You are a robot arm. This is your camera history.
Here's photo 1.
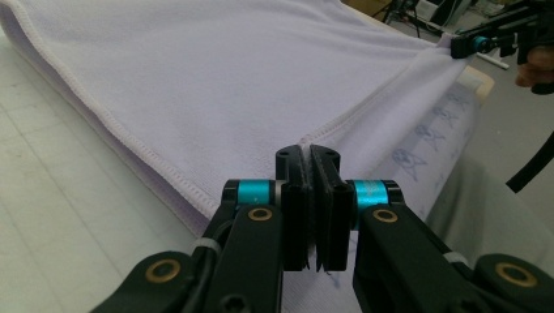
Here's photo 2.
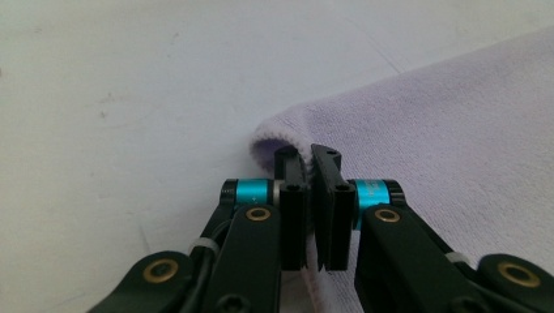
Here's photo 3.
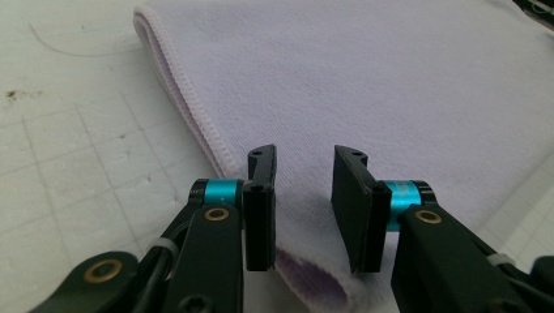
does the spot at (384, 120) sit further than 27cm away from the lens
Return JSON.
{"result": false}
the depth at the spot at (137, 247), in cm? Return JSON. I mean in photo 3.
{"result_cm": 10.0}
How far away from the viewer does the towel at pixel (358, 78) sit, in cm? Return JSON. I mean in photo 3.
{"result_cm": 19.4}
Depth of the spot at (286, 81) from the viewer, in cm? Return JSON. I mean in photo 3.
{"result_cm": 17.3}
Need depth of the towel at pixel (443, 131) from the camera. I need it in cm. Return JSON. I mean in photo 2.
{"result_cm": 13.8}
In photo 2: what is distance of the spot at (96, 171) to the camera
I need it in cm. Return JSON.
{"result_cm": 11.0}
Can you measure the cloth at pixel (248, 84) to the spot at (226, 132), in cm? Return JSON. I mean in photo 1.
{"result_cm": 6.3}
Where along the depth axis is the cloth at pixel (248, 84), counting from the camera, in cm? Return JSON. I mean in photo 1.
{"result_cm": 22.8}
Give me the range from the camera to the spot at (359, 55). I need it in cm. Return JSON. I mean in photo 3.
{"result_cm": 20.7}
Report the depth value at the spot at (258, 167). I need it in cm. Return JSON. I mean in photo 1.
{"result_cm": 16.7}
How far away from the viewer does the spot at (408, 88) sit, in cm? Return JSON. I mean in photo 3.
{"result_cm": 20.5}
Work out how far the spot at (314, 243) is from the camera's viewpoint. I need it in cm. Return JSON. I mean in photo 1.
{"result_cm": 8.8}
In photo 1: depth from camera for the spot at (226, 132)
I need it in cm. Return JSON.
{"result_cm": 18.3}
